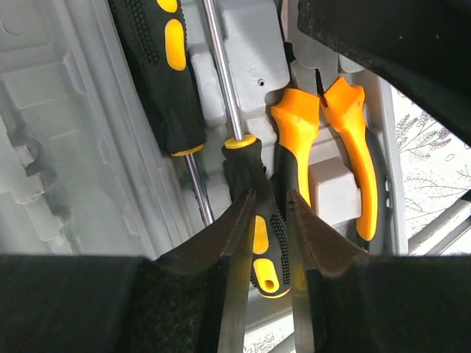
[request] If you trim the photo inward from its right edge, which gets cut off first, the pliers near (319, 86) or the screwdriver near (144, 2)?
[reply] the pliers
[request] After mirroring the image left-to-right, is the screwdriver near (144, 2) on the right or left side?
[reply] right
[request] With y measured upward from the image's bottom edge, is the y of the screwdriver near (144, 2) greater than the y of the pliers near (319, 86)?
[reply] yes
